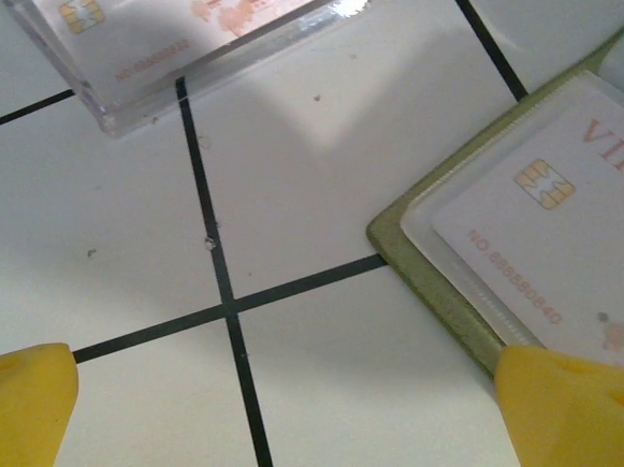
In the wrist camera frame, the gripper points at the pale credit card at (536,225) by going up.
In the wrist view, the vertical jog that puts the tool tip in line with the card holder at (124,22) is 67 mm up.
The forward offset of the card holder at (124,22) from the gripper's fingertips along the approach axis is 73 mm.
